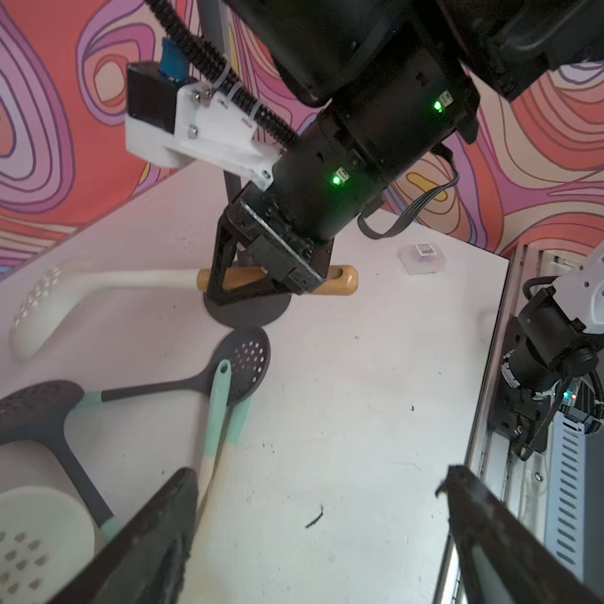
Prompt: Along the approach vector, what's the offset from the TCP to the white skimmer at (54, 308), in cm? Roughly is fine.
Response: 19

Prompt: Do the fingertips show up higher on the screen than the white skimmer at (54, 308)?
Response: no

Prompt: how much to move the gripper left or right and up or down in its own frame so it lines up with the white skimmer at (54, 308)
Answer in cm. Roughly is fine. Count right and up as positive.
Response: (-23, -5)

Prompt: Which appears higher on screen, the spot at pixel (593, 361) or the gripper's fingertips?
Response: the spot at pixel (593, 361)

